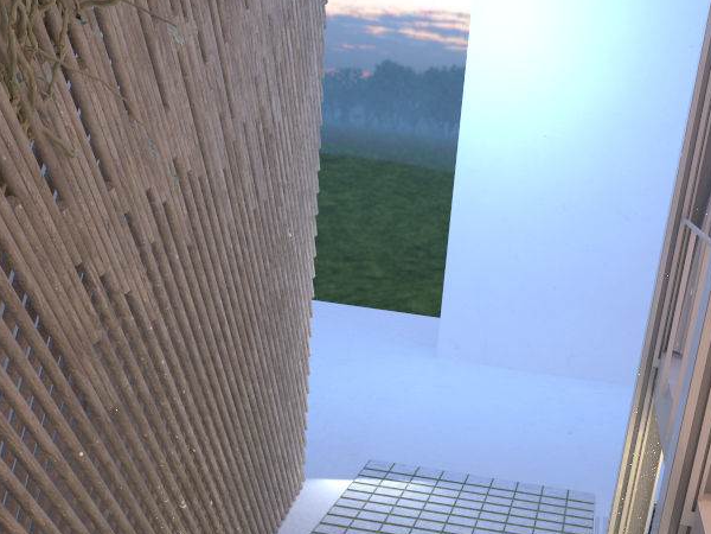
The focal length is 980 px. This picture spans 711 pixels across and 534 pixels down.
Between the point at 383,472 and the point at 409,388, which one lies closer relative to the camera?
the point at 383,472

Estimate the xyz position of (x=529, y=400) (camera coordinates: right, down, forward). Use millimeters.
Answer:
(1567, 1143, 8981)

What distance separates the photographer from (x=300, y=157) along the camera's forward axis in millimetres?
5343

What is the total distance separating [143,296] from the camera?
9.89ft

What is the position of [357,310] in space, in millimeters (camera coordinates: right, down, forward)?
(20, 544, 12950)

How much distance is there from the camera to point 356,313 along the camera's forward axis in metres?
12.7

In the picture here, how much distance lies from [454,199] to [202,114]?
6.84 metres

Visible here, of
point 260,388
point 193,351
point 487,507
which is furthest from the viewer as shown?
point 487,507

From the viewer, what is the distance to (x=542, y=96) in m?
9.99

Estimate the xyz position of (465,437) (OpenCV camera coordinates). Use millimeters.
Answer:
(831, 1247, 7576)

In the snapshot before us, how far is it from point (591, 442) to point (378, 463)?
80.3 inches

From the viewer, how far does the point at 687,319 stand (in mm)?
3695

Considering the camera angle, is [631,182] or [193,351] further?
[631,182]

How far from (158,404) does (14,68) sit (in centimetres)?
142

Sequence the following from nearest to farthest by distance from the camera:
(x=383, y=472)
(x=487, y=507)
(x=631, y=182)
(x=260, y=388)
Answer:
(x=260, y=388) < (x=487, y=507) < (x=383, y=472) < (x=631, y=182)

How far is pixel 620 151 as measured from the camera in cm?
985

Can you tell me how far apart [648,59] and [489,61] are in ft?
4.69

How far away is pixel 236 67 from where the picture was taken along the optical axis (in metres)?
4.01

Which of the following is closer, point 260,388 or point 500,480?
point 260,388

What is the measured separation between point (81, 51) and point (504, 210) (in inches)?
309

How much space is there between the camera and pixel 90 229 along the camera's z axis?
262 centimetres

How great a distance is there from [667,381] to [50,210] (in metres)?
2.01

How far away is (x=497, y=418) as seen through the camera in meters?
8.24
